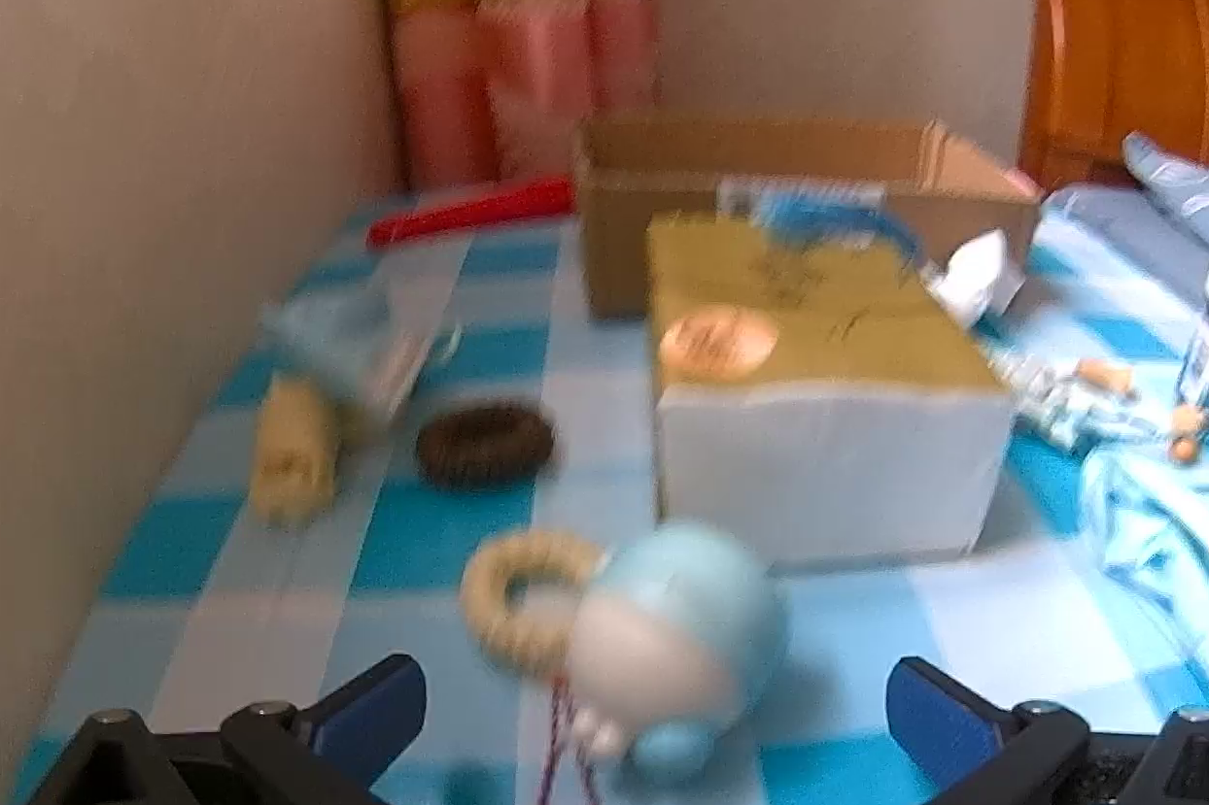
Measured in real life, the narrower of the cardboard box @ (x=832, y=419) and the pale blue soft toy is the pale blue soft toy.
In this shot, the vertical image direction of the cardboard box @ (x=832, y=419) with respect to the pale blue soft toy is up.
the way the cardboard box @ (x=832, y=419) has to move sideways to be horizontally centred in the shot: left.
